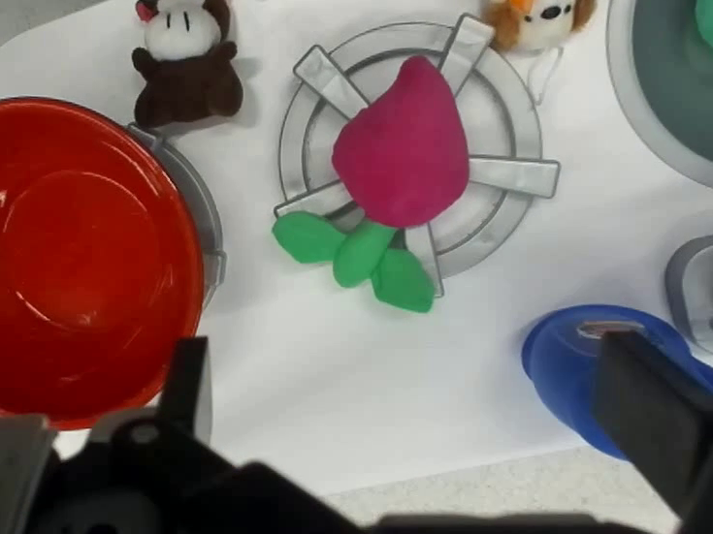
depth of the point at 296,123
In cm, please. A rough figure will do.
38 centimetres
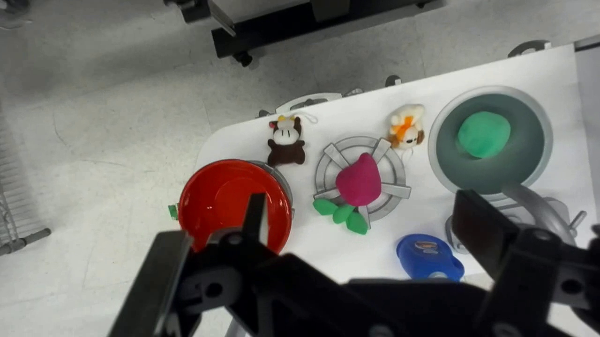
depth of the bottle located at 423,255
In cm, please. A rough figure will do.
46 centimetres
